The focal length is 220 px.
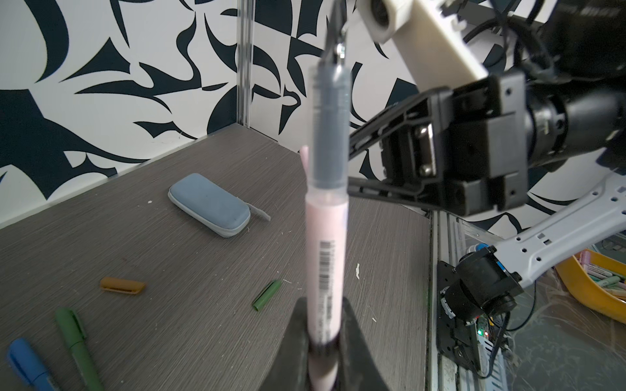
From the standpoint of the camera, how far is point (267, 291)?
14.81 inches

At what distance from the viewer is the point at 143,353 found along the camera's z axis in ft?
0.947

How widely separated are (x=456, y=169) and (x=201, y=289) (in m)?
0.399

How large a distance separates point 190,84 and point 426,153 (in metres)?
0.677

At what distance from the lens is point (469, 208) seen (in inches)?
4.72

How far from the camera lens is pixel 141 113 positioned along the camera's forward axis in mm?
514

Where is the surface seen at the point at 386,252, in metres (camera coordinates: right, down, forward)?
(0.156, 0.145, 0.515)

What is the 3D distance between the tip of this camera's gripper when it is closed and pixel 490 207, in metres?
0.107

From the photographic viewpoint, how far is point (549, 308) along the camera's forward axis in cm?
51.0

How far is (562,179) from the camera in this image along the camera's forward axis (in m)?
0.540

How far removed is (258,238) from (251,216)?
0.202 ft

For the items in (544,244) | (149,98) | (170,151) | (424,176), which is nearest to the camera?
(424,176)

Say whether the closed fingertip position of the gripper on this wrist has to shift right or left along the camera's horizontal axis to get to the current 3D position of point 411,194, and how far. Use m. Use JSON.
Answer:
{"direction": "right", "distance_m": 0.058}

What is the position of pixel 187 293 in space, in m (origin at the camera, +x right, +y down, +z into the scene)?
(-0.215, 0.161, 0.352)

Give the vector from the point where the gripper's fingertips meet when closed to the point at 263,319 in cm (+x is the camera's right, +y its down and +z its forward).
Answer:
(-9.2, 14.9, 25.6)

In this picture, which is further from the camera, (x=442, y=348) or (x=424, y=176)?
(x=442, y=348)

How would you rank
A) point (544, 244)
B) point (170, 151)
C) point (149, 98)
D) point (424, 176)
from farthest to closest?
1. point (170, 151)
2. point (149, 98)
3. point (544, 244)
4. point (424, 176)

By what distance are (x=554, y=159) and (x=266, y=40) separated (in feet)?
2.418

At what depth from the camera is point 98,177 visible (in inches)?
19.04

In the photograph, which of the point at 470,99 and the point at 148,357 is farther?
the point at 148,357

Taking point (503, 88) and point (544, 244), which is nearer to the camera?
point (503, 88)

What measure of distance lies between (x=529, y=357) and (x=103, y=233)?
2.671 feet

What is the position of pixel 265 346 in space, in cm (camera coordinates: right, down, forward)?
(-8.3, 22.3, 32.5)

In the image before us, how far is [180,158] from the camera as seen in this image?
0.576 meters

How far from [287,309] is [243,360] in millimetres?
89

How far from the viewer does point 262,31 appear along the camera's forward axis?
26.09 inches

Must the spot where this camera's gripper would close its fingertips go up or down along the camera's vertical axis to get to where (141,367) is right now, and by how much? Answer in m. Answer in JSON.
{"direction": "down", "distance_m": 0.165}
